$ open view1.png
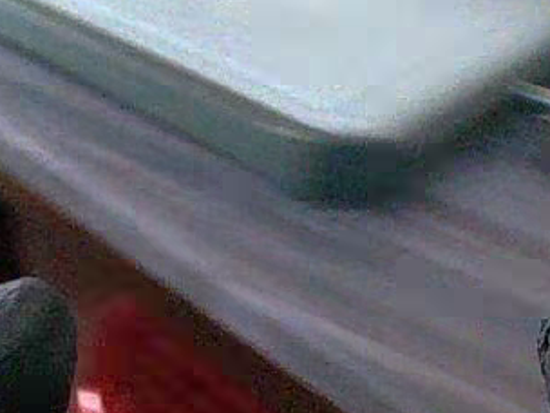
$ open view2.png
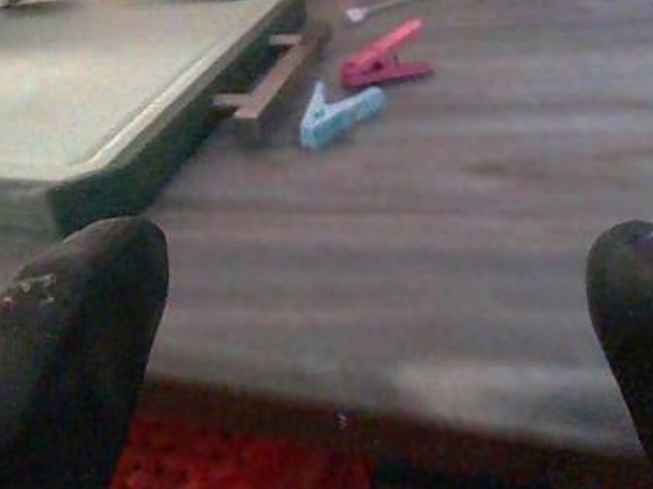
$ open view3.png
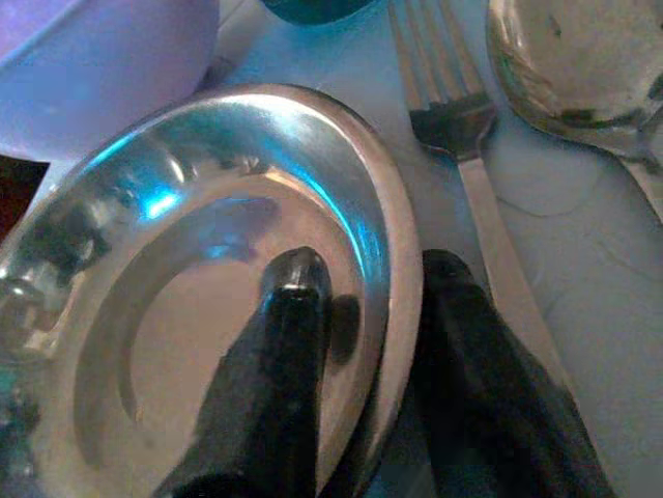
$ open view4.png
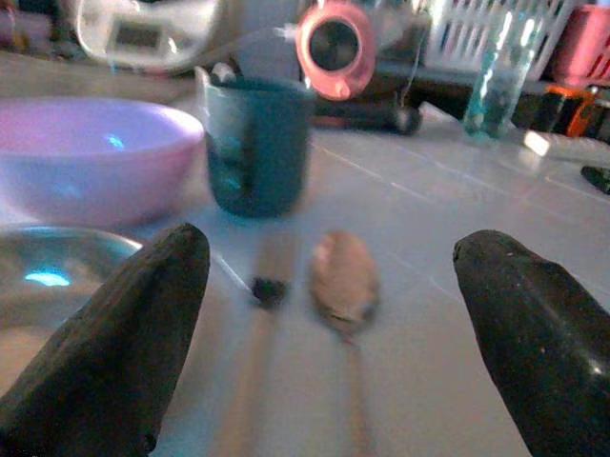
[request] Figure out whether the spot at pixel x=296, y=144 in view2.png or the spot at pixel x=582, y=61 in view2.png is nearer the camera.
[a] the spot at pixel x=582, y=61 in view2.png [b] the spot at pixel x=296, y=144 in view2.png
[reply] b
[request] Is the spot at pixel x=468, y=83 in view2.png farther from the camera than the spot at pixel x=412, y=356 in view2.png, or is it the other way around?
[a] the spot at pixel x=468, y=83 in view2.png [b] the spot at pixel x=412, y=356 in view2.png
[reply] a
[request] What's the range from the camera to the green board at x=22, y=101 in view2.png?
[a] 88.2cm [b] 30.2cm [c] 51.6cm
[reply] b
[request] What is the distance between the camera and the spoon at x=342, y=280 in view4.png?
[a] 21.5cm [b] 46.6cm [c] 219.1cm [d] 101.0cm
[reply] a
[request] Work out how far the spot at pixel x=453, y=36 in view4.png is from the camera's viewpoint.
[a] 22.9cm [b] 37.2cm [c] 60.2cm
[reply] c
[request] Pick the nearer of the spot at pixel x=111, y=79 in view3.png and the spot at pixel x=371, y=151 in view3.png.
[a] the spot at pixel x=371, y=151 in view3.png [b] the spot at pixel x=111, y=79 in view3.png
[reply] a
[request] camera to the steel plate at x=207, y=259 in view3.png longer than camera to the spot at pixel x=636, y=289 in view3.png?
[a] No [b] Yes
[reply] b
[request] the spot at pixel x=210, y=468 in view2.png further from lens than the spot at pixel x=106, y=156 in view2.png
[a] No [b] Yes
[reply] b
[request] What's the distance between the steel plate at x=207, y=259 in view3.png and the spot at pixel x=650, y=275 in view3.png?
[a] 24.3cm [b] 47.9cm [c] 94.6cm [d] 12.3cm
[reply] d
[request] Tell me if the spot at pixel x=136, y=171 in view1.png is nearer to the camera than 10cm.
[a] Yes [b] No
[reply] b
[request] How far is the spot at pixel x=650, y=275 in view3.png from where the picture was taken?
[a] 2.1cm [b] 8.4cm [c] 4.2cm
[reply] b
